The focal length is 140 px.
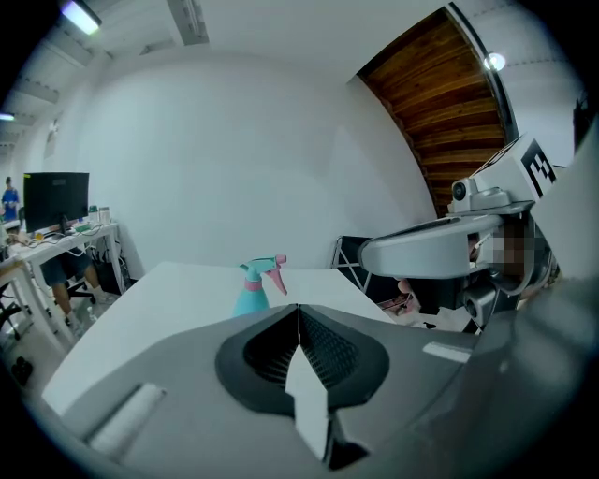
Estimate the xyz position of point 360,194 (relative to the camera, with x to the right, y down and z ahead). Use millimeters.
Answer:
(650, -461, 1399)

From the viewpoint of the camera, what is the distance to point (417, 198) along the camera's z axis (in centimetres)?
169.8

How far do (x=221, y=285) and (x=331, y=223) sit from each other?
45.85 inches

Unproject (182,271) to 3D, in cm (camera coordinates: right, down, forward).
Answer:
(-43.4, 12.9, 42.8)

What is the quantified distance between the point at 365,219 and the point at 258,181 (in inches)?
46.41

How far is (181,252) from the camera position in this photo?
3.481 ft

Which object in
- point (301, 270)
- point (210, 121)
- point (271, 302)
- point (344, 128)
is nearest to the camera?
point (271, 302)

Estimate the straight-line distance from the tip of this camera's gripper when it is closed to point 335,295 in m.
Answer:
0.41

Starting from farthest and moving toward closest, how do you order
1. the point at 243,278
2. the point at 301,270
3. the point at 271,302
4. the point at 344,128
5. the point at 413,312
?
the point at 413,312, the point at 344,128, the point at 301,270, the point at 243,278, the point at 271,302

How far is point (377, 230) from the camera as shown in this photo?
5.205 feet

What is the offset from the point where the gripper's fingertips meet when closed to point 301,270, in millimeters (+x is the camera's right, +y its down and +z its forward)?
(1, 100, 518)

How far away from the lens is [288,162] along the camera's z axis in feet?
3.71

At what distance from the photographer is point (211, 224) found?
3.569 ft

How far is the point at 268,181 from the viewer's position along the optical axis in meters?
1.13

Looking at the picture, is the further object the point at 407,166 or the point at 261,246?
the point at 407,166

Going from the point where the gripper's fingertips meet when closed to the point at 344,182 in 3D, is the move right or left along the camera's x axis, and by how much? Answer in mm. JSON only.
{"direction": "right", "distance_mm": 441}

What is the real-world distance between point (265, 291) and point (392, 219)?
5.938 feet

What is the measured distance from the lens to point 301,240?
1342mm

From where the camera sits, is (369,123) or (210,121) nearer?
(210,121)

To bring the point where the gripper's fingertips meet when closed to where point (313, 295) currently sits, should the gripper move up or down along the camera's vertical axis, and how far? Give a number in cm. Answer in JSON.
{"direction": "down", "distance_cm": 14.5}

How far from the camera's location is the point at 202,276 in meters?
0.44

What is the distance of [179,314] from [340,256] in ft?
4.28

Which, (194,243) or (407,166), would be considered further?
(407,166)

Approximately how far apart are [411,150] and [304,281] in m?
2.25

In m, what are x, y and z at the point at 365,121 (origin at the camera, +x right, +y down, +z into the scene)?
(0.721, -1.279, 1.206)

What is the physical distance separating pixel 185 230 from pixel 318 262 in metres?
1.30

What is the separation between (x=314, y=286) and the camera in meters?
0.51
